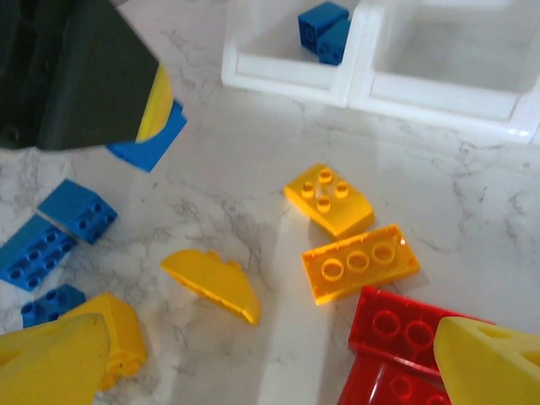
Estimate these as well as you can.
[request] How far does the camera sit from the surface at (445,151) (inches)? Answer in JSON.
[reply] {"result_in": 9.7}
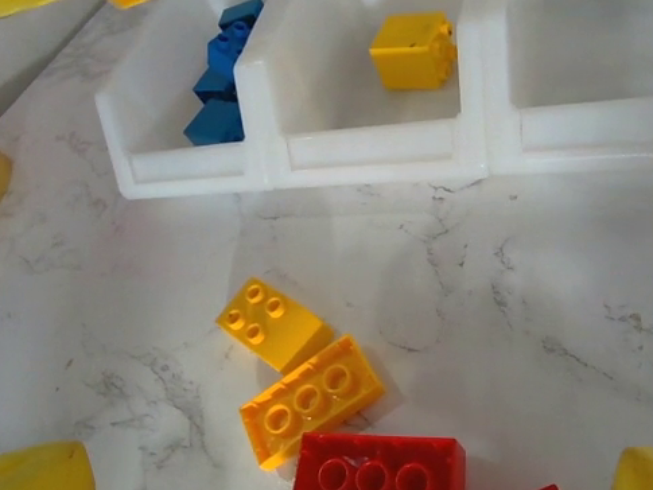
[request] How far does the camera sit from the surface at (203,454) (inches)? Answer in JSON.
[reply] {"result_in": 10.1}
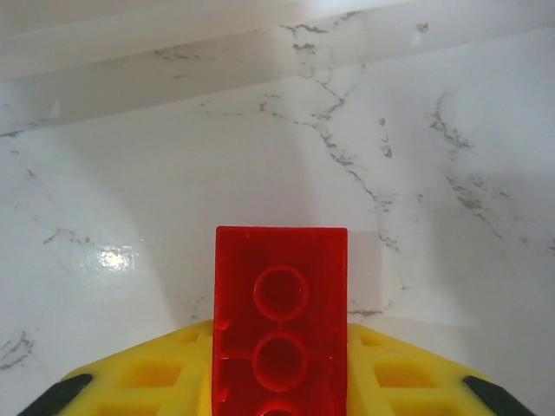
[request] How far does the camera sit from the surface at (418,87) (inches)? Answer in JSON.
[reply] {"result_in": 4.3}
